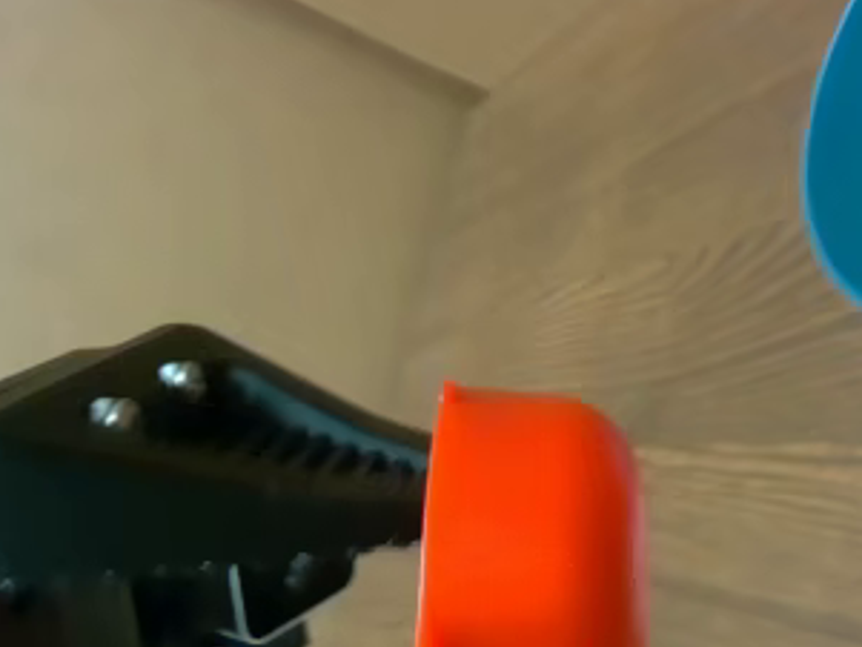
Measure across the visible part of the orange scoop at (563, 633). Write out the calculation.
True size ≈ 2.7 cm
Opposite edges: (420, 620), (643, 641)
Size in the image = sqrt((643 - 420)^2 + (641 - 620)^2) = 224 px
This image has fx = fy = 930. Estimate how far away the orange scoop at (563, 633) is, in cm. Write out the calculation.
Depth = focal length * true size / size in the image = 930 * 2.7 / 224 = 11.2 cm
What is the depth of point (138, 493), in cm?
11.8
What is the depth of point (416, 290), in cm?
100.9
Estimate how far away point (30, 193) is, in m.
0.845
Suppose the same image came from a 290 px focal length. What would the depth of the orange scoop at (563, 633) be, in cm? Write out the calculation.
Depth = focal length * true size / size in the image = 290 * 2.7 / 224 = 3.5 cm
